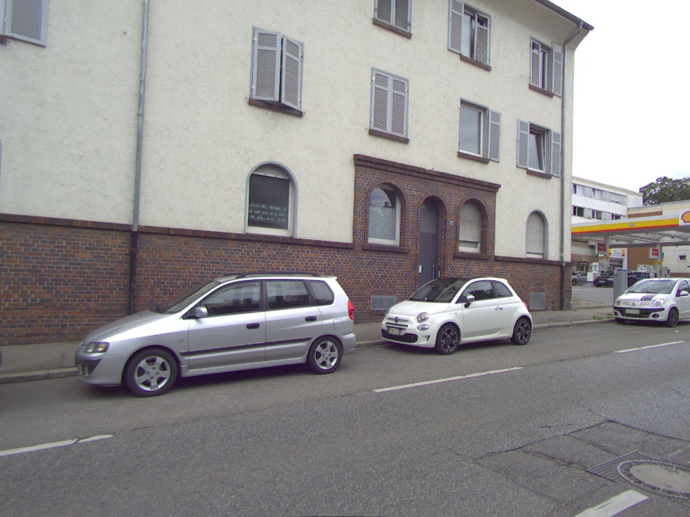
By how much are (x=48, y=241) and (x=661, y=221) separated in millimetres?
39702

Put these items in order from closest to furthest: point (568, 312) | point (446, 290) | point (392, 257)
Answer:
point (446, 290)
point (392, 257)
point (568, 312)

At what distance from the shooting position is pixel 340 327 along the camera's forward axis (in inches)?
266

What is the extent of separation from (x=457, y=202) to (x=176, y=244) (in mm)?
8728

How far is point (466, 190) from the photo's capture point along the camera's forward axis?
1409cm

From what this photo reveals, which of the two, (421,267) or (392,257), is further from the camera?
(421,267)

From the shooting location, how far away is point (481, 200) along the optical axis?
1438cm

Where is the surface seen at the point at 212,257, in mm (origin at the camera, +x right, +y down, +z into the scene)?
(-3068, -17, 9766)

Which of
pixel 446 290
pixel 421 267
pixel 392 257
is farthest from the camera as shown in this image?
pixel 421 267

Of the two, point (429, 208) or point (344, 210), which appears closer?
point (344, 210)

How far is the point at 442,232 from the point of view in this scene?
1344 centimetres

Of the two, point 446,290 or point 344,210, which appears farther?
point 344,210

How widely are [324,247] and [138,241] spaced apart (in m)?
4.50

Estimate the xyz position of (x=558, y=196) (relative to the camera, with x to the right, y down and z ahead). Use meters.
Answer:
(8.39, -2.36, 16.83)

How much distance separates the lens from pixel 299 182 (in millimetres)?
11035

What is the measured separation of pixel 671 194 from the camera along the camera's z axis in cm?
6471

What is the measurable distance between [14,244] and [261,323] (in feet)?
17.8

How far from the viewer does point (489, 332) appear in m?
9.01

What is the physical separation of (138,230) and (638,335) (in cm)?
1180

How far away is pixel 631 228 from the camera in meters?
38.6

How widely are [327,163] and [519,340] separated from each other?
6.38 m

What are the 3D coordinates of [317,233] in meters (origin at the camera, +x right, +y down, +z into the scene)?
(-0.73, -0.64, 11.24)

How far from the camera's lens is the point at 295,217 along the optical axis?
1097cm
